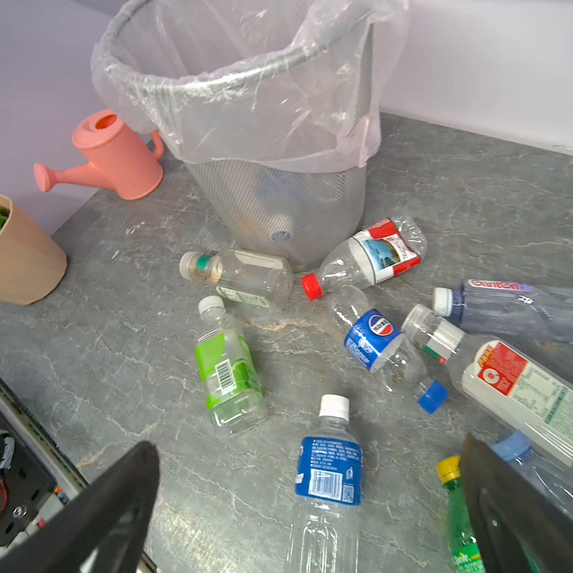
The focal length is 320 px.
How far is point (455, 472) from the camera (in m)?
0.300
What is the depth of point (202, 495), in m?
0.357
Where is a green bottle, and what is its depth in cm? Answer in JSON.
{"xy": [464, 550], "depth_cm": 26.1}
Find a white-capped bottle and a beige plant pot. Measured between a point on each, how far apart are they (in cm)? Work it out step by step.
White-capped bottle: at (572, 428), depth ≈ 27.6 cm
Beige plant pot: at (15, 271), depth ≈ 48.0 cm
Difference across the image ≈ 67.6 cm
Depth difference = 48.0 - 27.6 = 20.4 cm
Straight-line distance = sqrt(difference across the image^2 + depth difference^2) = sqrt(67.6^2 + 20.4^2) = 70.6 cm
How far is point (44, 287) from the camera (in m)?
0.528
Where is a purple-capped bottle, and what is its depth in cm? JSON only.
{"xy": [544, 313], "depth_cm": 33.9}
